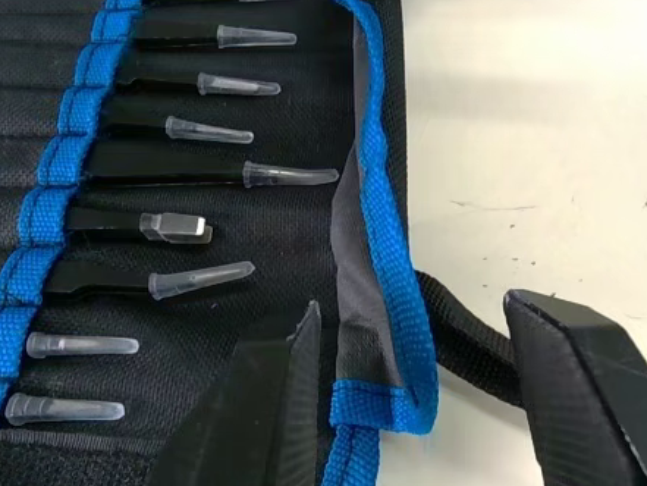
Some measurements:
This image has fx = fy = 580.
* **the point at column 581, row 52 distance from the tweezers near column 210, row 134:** 5.3 inches
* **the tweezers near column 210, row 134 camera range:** 6.2 inches
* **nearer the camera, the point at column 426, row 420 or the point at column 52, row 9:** the point at column 426, row 420
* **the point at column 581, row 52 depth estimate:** 7.9 inches
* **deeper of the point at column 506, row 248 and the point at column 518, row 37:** the point at column 518, row 37
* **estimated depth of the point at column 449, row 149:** 7.0 inches
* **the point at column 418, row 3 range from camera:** 8.5 inches
